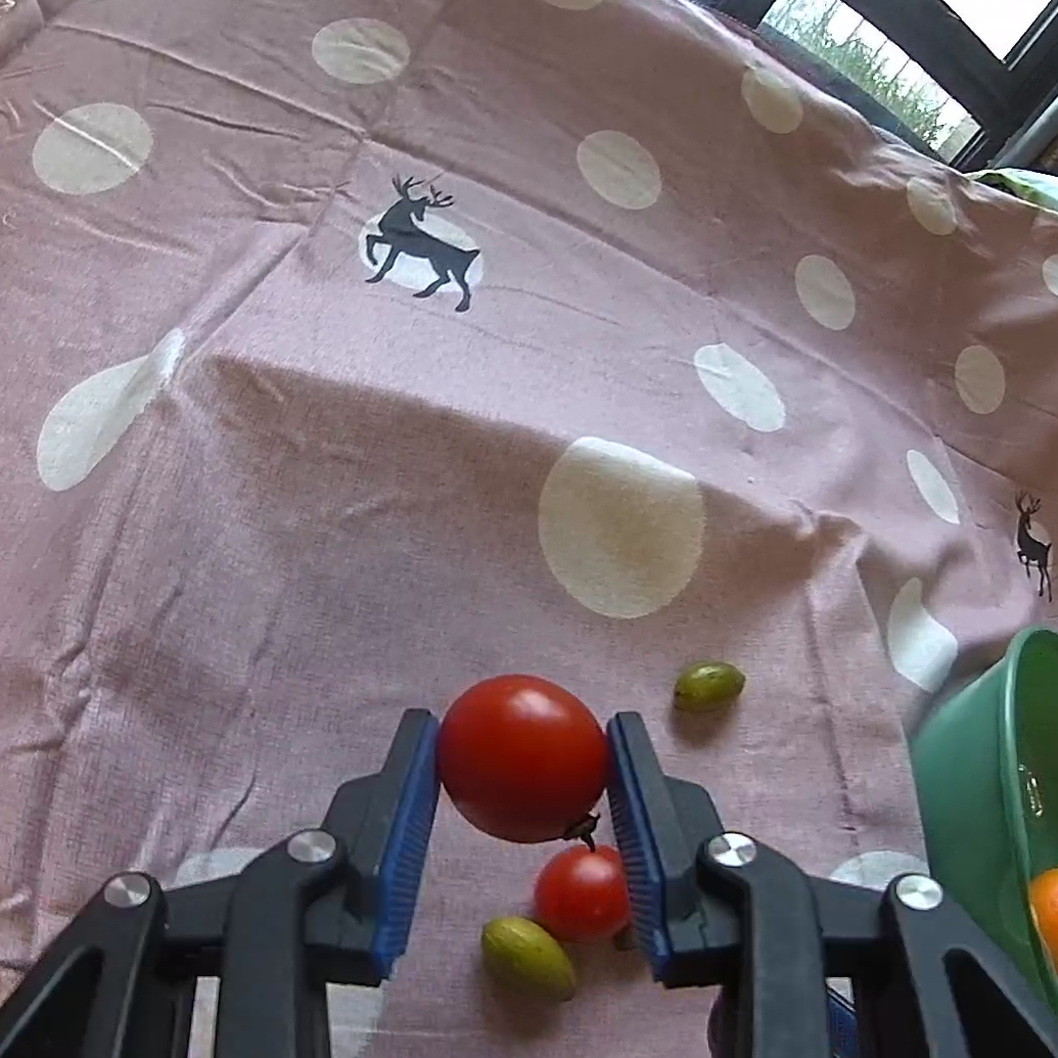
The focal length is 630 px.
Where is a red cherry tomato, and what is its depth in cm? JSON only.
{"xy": [519, 745], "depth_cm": 10.6}
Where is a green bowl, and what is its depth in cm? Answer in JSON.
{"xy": [1025, 723], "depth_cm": 25.9}
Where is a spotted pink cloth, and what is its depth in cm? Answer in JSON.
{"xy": [110, 510], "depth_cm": 13.8}
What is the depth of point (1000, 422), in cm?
47.4
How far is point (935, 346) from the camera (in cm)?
46.9
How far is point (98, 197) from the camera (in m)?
0.21
